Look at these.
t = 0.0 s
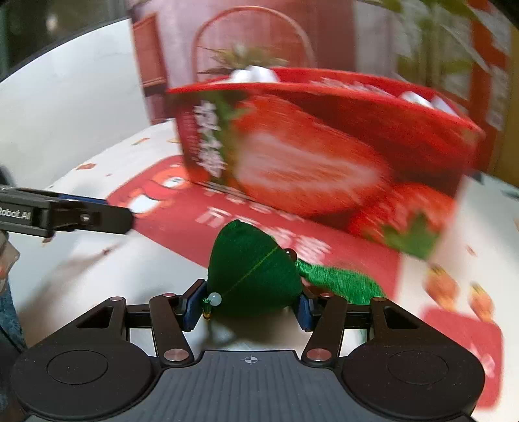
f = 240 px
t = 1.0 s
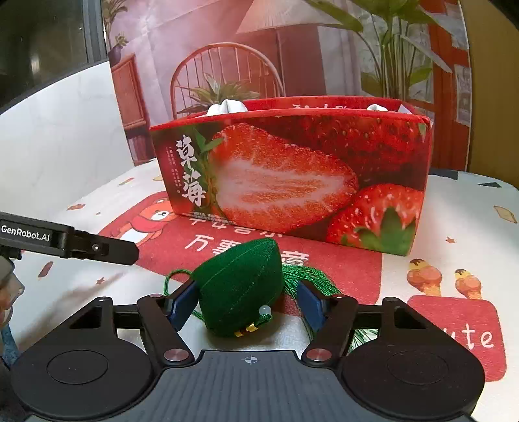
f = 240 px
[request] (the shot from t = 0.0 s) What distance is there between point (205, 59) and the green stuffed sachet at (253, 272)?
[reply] around 31.3 inches
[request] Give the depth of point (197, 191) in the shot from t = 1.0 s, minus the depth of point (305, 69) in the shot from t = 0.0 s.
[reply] -1.8 inches
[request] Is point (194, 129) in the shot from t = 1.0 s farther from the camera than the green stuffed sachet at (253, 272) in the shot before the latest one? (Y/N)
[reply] Y
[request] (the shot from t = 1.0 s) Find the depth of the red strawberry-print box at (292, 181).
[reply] around 8.8 inches
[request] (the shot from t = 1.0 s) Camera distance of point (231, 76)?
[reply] around 24.5 inches
